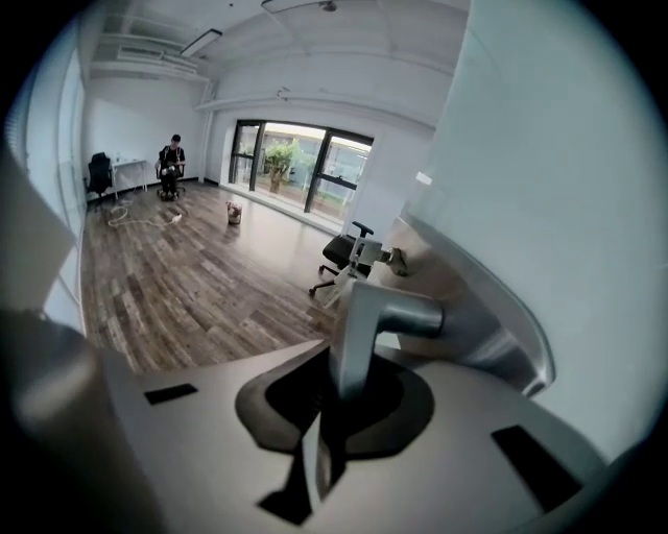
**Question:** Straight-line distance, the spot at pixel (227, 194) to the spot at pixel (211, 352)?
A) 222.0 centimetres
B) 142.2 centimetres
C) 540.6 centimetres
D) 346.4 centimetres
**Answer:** D

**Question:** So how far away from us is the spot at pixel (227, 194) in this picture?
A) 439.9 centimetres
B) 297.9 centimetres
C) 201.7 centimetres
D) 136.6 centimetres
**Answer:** B

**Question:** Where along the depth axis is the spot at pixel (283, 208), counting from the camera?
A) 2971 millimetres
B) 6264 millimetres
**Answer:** A

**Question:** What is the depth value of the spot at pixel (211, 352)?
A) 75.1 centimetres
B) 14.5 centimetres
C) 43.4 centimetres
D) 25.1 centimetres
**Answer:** A

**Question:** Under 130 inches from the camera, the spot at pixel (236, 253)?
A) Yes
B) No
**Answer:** A

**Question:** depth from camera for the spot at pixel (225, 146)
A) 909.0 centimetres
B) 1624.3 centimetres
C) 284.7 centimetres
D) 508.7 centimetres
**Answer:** C

